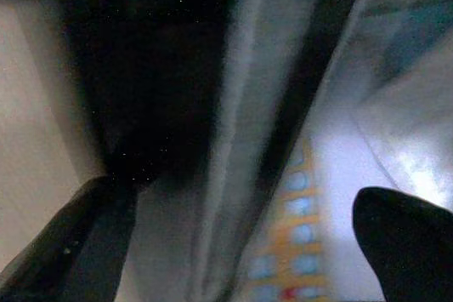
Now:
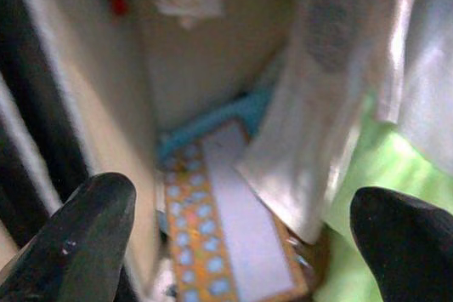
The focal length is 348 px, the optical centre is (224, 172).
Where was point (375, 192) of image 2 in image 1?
on the gripper
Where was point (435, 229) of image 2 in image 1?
on the gripper
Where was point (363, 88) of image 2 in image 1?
out of view
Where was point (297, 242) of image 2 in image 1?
hidden
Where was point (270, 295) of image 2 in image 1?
hidden
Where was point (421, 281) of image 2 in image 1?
on the gripper
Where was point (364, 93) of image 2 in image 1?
out of view
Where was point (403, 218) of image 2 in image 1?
on the gripper
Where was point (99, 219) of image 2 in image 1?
on the gripper
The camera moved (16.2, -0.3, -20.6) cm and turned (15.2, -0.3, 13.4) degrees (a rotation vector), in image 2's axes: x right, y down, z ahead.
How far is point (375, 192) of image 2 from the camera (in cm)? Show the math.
Match in image 1: it moves with the camera, so can't triangulate
Estimated depth ≈ 9.3 cm
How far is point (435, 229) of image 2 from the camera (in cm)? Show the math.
Match in image 1: it moves with the camera, so can't triangulate
Estimated depth ≈ 7.0 cm
